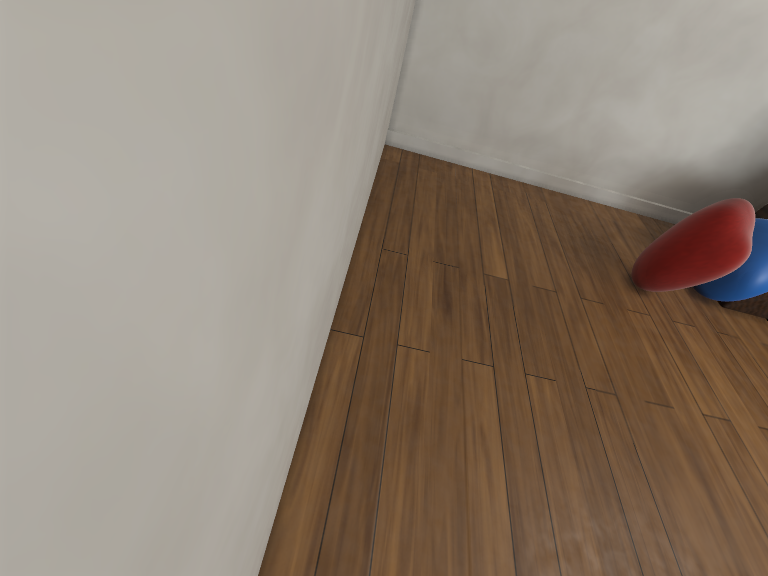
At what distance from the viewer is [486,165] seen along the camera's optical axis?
7.085ft

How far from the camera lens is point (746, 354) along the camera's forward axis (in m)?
1.543

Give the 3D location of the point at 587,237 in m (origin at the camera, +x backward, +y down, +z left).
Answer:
(-1.927, -0.320, -1.288)

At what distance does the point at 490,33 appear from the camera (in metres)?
1.684

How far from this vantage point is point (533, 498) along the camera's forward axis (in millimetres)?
926

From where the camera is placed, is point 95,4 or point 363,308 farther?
point 363,308

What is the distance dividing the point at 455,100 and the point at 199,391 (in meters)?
2.249

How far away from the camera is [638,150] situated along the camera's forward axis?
2.029 m

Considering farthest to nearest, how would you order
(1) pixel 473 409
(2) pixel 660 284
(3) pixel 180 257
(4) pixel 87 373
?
(2) pixel 660 284 → (1) pixel 473 409 → (3) pixel 180 257 → (4) pixel 87 373

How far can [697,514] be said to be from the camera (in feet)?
3.273

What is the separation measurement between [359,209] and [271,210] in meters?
0.977

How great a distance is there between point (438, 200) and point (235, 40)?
5.913ft

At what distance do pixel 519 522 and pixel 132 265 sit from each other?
1139 millimetres

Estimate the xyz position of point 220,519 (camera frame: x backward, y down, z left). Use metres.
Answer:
(-0.284, 0.216, 0.152)

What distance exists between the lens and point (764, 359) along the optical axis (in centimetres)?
154.8

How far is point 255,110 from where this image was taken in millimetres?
163

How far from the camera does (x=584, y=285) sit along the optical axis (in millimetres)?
1620

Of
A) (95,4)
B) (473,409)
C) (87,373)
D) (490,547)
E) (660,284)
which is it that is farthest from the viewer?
(660,284)

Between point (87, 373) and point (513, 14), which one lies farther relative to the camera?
point (513, 14)

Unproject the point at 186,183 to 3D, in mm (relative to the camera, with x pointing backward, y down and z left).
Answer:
(-121, -41, 78)

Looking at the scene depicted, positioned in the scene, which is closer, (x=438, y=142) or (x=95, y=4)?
(x=95, y=4)

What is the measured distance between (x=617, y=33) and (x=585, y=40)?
0.492ft

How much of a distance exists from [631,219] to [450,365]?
2027mm
